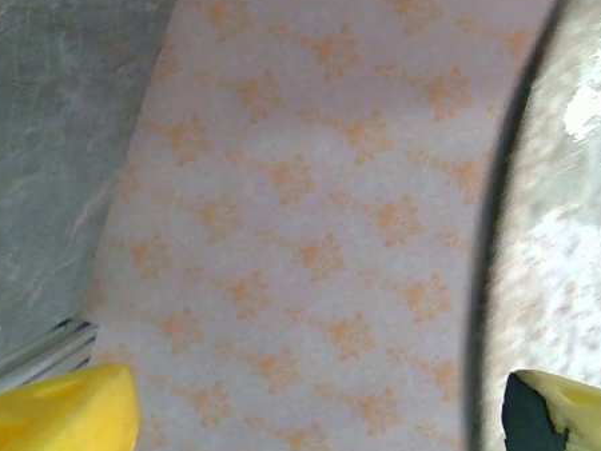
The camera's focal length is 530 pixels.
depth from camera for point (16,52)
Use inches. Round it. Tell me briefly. 13 inches, roughly.
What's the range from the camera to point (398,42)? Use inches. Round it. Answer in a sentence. I'd say 21 inches.
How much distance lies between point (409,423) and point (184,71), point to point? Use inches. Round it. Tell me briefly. About 18 inches.
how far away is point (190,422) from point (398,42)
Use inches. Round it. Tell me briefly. Roughly 20 inches.
